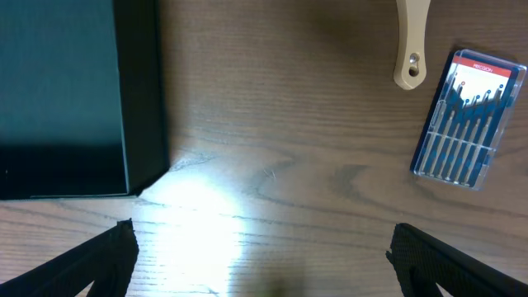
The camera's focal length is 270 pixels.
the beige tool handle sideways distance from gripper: right 5.7 inches
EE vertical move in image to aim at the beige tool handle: up
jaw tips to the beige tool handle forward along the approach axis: 7.9 inches
